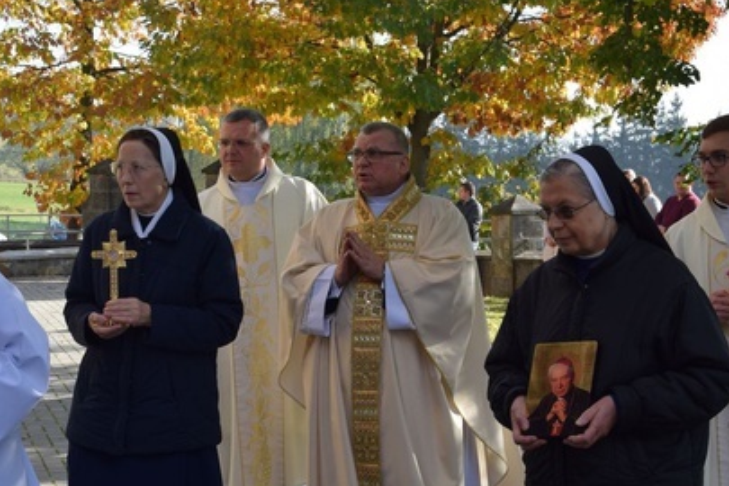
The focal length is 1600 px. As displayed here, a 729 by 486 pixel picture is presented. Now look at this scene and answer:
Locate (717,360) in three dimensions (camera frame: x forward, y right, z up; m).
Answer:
(4.53, 1.01, -0.34)

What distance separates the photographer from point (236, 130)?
828 centimetres

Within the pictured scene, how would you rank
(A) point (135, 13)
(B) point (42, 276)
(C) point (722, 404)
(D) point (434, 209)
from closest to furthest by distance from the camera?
(C) point (722, 404), (D) point (434, 209), (A) point (135, 13), (B) point (42, 276)

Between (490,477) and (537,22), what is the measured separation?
37.9 feet

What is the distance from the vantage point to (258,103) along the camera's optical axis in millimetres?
18969

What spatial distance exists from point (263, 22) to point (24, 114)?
474 inches

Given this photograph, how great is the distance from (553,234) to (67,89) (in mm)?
25018

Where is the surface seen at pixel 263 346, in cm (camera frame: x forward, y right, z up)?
(847, -53, -54)

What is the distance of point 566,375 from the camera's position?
4.52 meters

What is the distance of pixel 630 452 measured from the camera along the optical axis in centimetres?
452

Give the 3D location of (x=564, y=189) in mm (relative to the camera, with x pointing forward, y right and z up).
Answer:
(4631, 580, 155)

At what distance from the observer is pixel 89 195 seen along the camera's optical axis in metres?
28.4

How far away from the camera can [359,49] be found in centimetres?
1788

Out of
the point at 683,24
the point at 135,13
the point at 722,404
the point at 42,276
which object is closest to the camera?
the point at 722,404

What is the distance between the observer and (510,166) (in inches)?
892

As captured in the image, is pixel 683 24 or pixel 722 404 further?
pixel 683 24

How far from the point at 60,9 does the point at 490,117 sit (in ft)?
38.7

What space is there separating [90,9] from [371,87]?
1118 centimetres

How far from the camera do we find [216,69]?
18124 millimetres

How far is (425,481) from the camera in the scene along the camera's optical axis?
708cm

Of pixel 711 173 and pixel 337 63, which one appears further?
pixel 337 63

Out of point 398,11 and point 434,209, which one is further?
point 398,11

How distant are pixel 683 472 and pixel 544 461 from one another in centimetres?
40
